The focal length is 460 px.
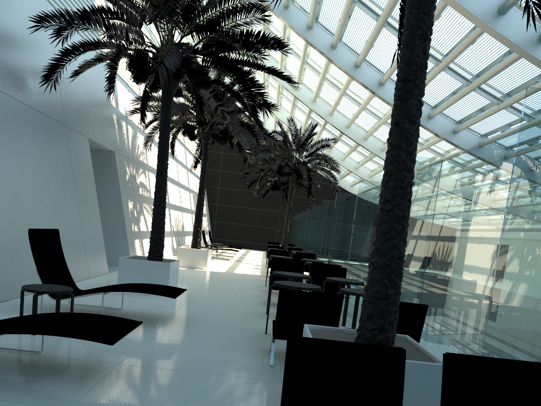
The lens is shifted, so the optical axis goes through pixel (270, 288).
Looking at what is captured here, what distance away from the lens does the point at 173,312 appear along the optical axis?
294 inches

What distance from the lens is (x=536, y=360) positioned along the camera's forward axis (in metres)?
3.40

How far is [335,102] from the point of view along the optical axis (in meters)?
19.0

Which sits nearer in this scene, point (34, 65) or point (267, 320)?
point (267, 320)

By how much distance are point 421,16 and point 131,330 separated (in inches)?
140

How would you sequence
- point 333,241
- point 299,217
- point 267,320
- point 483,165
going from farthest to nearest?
point 299,217
point 333,241
point 267,320
point 483,165

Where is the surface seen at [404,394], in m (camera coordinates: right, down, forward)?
(0.99, 0.79, 3.42)

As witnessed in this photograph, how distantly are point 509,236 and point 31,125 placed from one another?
27.0 feet

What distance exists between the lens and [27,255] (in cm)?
767

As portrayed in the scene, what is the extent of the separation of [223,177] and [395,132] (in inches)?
1213

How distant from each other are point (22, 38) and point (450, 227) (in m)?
8.14

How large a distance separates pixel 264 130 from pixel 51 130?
177 inches

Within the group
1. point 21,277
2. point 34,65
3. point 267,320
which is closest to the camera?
point 267,320

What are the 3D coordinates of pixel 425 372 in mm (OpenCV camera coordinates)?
(1142, 622, 3403)

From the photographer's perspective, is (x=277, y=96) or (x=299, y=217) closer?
(x=277, y=96)

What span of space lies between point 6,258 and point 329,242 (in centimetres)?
964

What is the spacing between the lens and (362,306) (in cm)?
393

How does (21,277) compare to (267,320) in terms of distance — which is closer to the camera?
(267,320)

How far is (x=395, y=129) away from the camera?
146 inches

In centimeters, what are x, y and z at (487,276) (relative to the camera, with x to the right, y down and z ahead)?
(210, -12, 446)

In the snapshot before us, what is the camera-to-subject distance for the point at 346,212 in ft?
38.3

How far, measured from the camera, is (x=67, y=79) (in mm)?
10179

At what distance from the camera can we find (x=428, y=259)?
6081mm
